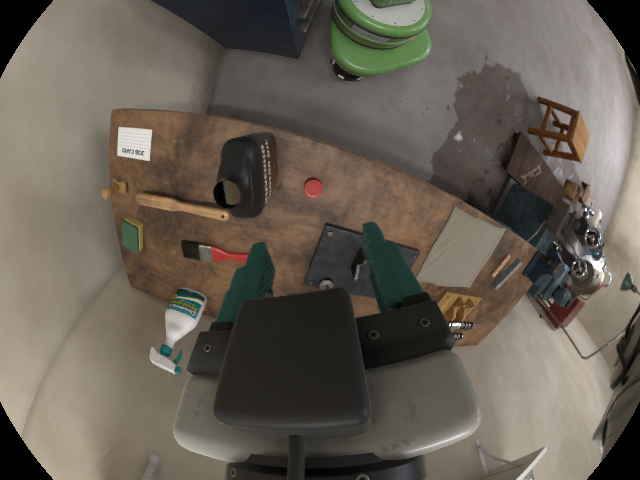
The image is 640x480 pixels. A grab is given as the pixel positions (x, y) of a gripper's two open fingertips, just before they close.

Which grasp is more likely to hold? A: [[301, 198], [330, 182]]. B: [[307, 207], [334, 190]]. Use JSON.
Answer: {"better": "A", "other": "slips"}

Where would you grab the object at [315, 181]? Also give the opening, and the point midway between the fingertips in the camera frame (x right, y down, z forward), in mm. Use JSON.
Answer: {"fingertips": [[298, 186], [327, 186]], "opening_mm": 61, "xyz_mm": [-15, -109, 433]}

